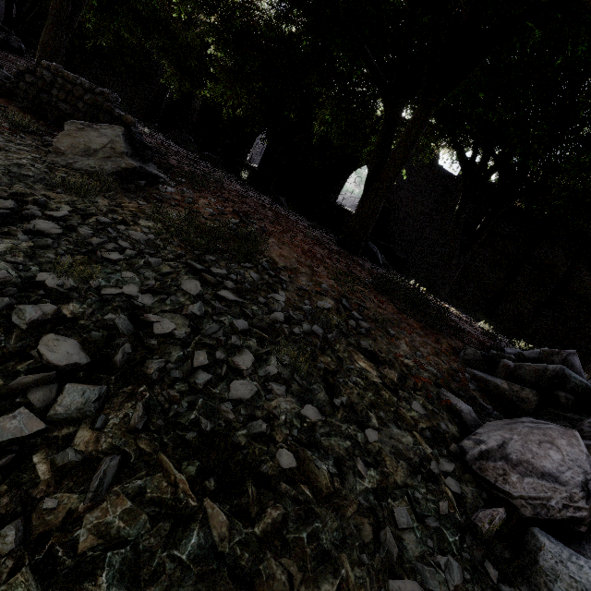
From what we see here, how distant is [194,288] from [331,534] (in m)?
2.12

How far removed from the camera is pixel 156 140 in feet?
25.4

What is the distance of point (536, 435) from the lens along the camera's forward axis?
7.84ft

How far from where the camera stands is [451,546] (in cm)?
174

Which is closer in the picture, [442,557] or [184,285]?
[442,557]

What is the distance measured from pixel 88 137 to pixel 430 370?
5.65 meters

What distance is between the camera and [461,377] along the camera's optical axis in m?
3.48

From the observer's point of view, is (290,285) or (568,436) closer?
(568,436)

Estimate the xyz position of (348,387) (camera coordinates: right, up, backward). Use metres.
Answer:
(0.46, -0.79, -2.55)

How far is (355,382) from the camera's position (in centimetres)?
263

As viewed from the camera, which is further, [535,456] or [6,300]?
[535,456]

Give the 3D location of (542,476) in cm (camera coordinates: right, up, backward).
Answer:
(179, -131, -214)

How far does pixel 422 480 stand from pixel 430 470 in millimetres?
146

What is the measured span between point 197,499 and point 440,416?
2236mm

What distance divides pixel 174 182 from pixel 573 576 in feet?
20.2

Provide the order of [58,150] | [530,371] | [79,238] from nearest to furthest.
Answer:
[79,238]
[530,371]
[58,150]

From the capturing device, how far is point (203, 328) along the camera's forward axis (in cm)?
242

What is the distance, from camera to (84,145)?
168 inches

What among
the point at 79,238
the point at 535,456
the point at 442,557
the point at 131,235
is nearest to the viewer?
the point at 442,557

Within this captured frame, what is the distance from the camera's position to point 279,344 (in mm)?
2492

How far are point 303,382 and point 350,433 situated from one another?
1.64ft

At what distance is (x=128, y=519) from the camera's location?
125 centimetres

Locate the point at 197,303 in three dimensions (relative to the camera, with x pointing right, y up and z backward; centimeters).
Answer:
(-86, -7, -258)
